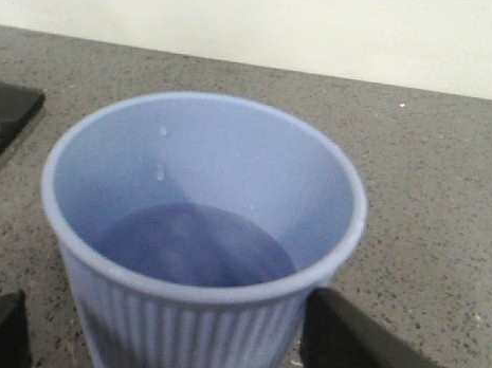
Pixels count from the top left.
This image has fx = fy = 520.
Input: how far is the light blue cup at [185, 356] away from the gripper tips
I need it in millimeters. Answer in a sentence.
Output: The gap from the gripper tips to the light blue cup at [185, 356] is around 8 mm.
